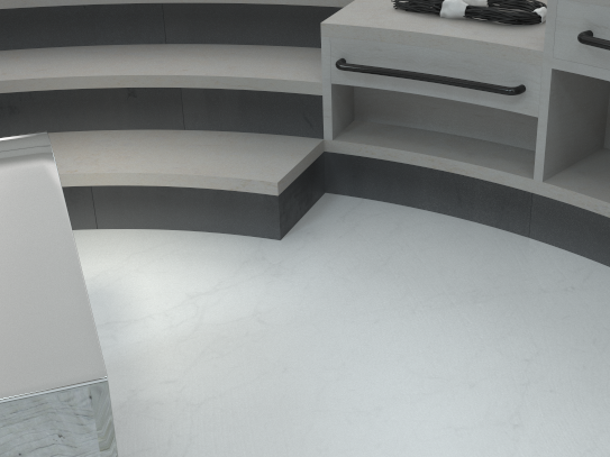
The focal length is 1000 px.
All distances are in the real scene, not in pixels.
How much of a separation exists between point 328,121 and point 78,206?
761 mm

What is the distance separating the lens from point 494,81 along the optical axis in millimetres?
2622

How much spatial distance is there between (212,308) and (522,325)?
29.4 inches

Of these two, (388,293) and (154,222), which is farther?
(154,222)

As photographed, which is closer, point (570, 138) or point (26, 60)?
point (570, 138)

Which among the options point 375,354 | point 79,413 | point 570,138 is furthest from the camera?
point 570,138

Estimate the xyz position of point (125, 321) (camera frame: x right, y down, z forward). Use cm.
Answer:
(-43, 22, 239)

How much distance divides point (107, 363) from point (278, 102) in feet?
3.51

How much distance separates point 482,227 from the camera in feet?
9.17

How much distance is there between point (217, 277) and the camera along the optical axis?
258 cm

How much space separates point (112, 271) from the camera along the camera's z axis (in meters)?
2.63

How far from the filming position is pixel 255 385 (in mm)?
2127

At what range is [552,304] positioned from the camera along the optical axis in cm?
239

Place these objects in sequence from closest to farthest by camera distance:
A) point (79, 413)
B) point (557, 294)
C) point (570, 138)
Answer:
point (79, 413), point (557, 294), point (570, 138)

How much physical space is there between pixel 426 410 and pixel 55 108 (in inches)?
64.2

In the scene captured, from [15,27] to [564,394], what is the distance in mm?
2178

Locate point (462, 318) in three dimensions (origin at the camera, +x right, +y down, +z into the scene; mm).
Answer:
(374, 214, 2350)

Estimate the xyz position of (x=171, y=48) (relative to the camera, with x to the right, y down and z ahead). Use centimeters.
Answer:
(-43, -58, 328)

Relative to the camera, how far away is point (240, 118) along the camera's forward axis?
9.94 ft

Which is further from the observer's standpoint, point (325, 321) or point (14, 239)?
point (325, 321)

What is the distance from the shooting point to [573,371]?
213 centimetres

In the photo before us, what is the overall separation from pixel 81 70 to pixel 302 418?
1540 millimetres

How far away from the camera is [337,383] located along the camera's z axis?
6.97ft
